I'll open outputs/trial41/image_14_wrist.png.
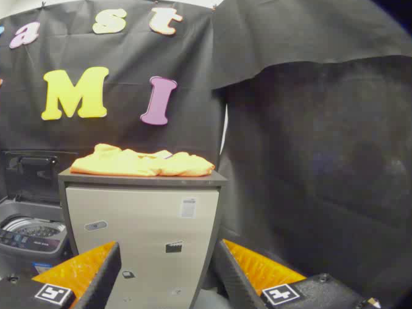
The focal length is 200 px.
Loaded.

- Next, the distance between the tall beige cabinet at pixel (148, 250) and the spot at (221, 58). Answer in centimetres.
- 98.2 cm
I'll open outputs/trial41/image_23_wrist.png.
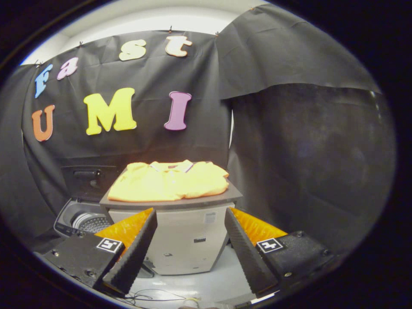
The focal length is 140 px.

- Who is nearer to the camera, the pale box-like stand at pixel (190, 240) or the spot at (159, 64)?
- The pale box-like stand at pixel (190, 240) is closer to the camera.
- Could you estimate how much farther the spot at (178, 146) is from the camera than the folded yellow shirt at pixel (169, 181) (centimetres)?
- Close to 54.8 cm.
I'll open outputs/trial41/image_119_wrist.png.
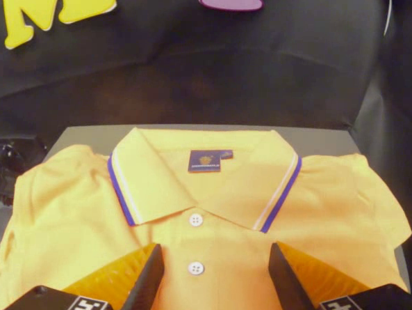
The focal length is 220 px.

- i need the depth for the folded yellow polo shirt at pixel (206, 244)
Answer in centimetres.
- The camera is 12.6 cm from the folded yellow polo shirt at pixel (206, 244).
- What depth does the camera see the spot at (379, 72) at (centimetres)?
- Roughly 38.9 cm.
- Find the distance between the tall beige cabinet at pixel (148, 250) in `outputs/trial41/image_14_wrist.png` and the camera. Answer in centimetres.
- Around 44.1 cm.
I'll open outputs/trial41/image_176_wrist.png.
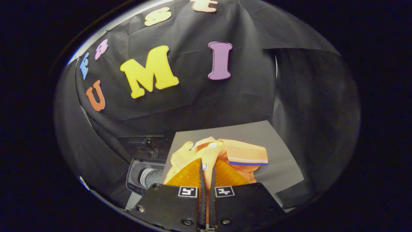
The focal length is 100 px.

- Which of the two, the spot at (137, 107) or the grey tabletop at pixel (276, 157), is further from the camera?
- That would be the spot at (137, 107).
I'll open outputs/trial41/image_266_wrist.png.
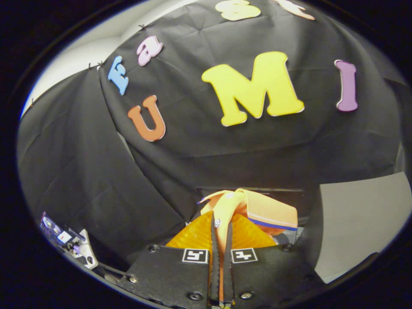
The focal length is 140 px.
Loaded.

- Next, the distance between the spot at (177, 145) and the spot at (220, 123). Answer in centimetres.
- Roughly 31.4 cm in a straight line.
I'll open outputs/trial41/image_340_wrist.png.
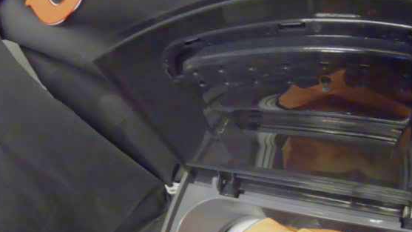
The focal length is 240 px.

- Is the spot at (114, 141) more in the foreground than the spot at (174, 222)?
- no
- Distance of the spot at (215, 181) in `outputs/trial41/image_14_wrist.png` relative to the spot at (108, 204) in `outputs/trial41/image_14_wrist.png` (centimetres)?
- About 25.1 cm apart.
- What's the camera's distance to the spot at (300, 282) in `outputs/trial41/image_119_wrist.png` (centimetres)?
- The camera is 8.0 cm from the spot at (300, 282) in `outputs/trial41/image_119_wrist.png`.
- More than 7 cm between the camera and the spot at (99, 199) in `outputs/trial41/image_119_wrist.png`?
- yes
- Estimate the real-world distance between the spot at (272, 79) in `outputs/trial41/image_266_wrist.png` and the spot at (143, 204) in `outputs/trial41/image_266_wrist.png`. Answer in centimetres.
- It comes to 124.8 cm.
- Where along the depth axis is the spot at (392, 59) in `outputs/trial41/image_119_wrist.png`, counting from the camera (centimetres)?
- Close to 33.2 cm.
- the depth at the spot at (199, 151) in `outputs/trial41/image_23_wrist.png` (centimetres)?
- 94.5 cm or so.
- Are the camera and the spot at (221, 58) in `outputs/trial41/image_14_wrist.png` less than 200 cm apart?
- yes
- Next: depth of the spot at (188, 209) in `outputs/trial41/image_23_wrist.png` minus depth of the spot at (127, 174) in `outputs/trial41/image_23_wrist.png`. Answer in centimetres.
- Looks like -5.6 cm.
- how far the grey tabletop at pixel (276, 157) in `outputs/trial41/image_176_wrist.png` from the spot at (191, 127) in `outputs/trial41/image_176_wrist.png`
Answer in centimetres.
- Roughly 67.8 cm.
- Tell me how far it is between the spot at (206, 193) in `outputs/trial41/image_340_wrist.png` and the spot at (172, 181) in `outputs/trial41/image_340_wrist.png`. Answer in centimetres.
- Straight line: 94.4 cm.
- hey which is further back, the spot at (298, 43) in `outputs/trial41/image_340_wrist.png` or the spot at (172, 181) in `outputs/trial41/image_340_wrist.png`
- The spot at (172, 181) in `outputs/trial41/image_340_wrist.png`, by depth.
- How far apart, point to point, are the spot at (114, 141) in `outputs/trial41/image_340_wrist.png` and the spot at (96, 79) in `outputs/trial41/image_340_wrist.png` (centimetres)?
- Looks like 31.1 cm.
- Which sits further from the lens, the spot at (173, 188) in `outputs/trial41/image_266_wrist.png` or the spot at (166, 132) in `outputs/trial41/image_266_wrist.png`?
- The spot at (173, 188) in `outputs/trial41/image_266_wrist.png`.
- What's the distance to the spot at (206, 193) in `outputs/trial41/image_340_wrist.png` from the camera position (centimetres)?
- I'd estimate 27.8 cm.
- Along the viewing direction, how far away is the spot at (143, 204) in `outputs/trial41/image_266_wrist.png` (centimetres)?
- Close to 98.4 cm.
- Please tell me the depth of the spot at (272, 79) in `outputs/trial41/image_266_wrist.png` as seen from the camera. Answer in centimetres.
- I'd say 40.1 cm.
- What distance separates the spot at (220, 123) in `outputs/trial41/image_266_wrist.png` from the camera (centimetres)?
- 62.2 cm or so.
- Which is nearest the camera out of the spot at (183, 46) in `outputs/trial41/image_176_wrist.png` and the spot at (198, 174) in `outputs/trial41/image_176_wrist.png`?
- The spot at (198, 174) in `outputs/trial41/image_176_wrist.png` sits closer.
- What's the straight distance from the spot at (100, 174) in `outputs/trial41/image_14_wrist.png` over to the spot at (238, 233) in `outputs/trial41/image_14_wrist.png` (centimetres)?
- They're about 80.4 cm apart.
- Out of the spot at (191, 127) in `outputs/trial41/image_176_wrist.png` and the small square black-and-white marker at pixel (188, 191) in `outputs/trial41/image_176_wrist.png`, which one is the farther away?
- the spot at (191, 127) in `outputs/trial41/image_176_wrist.png`
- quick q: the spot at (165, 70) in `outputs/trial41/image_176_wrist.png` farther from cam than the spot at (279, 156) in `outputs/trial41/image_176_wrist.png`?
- yes
